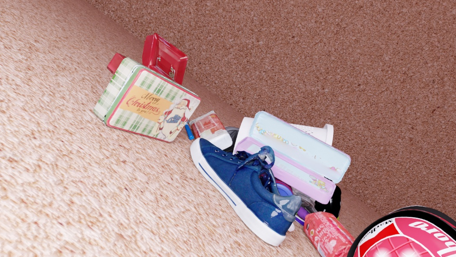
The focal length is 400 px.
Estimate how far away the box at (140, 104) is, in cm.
71.8
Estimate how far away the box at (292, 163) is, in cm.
79.5
